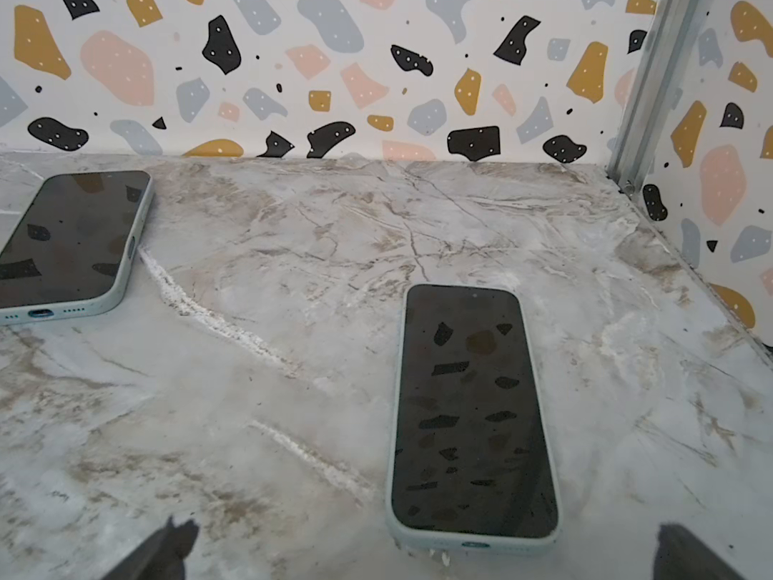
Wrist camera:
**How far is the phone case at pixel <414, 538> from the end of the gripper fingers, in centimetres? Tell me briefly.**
Roughly 10.7 cm.

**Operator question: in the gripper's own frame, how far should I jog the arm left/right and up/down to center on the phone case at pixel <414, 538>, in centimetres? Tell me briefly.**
Go 0.1 cm left and 8.5 cm down.

